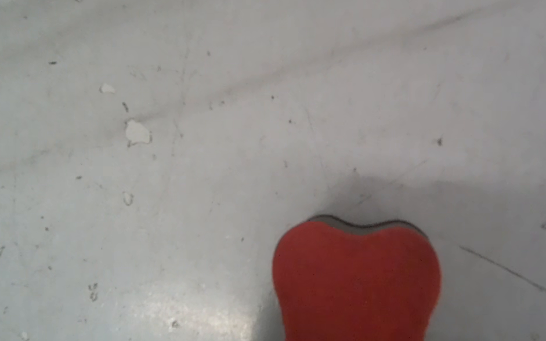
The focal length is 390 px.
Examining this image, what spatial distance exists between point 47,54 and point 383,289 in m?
0.119

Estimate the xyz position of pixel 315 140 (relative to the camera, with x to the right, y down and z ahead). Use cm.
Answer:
(1.2, -0.7, 10.5)

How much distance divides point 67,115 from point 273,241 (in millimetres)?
73

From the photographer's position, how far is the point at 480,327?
0.093 meters

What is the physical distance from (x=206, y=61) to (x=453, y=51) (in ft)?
0.221

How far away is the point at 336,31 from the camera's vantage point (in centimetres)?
10.3

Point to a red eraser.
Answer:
[353, 334]

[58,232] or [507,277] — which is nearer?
[507,277]

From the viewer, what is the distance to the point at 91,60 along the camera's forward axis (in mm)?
125

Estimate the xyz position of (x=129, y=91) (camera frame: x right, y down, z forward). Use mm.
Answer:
(-41, -22, 121)

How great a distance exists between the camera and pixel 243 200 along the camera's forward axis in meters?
0.111

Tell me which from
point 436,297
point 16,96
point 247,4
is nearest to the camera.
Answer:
point 436,297

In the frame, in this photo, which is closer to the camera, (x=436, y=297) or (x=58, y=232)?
(x=436, y=297)

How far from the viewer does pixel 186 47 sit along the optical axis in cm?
11.6

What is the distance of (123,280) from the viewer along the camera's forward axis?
12.3 centimetres

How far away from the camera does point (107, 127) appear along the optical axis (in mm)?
124

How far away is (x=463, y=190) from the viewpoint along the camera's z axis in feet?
0.308

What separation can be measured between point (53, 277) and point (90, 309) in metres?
0.015
